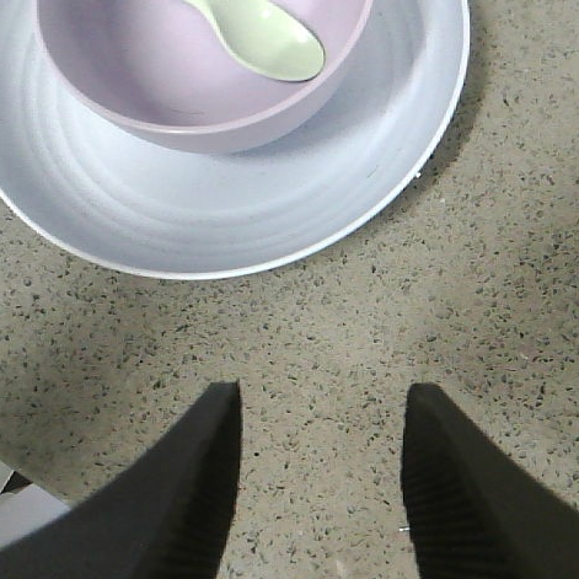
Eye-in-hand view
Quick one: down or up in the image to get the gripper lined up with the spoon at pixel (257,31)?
up
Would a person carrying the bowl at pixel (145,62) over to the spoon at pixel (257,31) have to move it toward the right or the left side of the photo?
right
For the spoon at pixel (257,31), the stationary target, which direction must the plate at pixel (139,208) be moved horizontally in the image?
right
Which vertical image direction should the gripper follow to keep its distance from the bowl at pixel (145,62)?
down
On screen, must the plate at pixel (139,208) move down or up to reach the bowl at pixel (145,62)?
up
